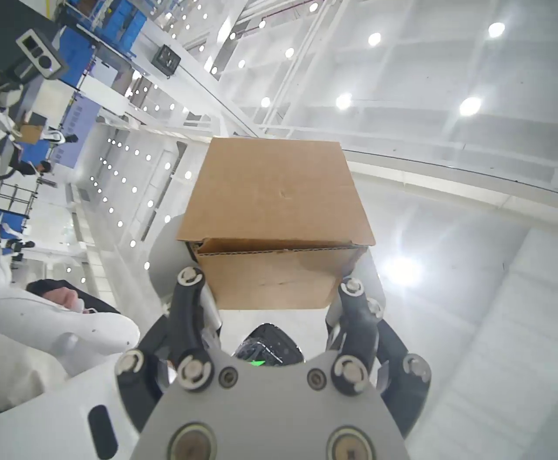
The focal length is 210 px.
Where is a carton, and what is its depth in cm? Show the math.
Position in the image: (273, 226)
Opposite edges: (182, 222), (370, 228)
Size in pixels = √((370 - 182)² + (228 - 222)²) = 188 px
Actual size ≈ 8.4 cm
Distance from the camera = focal length × actual size / size in pixels = 210 × 8.4 / 188 = 9.4 cm
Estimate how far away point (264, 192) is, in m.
0.104
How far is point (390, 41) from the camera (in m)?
5.014
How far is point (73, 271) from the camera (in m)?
7.995
